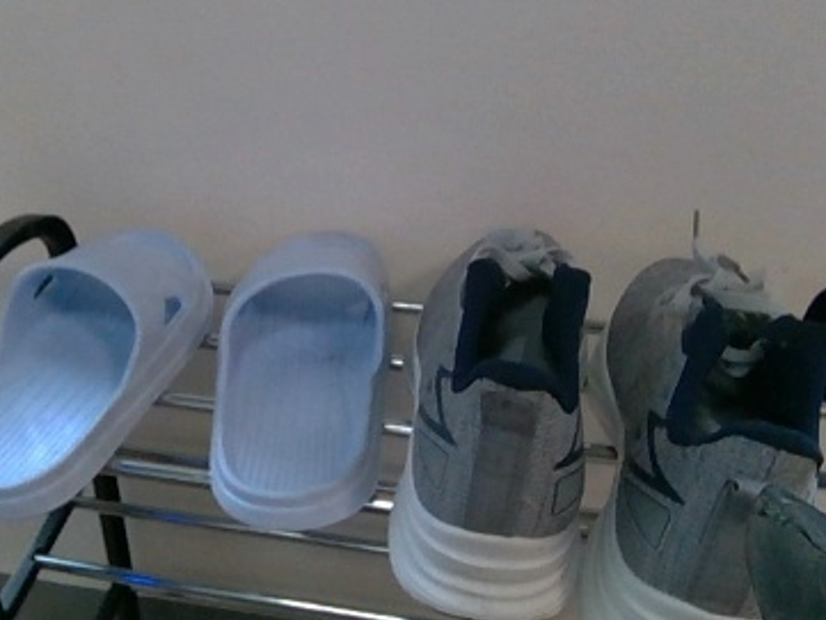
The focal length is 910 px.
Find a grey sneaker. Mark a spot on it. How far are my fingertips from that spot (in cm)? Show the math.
Where the fingertips would meet: at (367, 510), depth ≈ 10.0 cm
Grey sneaker: at (486, 518), depth ≈ 35.9 cm
Forward = object depth - fingertip depth = 35.9 - 10.0 = 25.9 cm
Right of the fingertips ≈ 6.7 cm
Down from the fingertips ≈ 6.1 cm
Straight-line distance = sqrt(forward^2 + right^2 + down^2) = sqrt(25.9^2 + 6.7^2 + 6.1^2) = 27.4 cm
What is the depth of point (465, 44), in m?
0.535
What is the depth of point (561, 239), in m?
0.591
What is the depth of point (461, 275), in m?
0.449
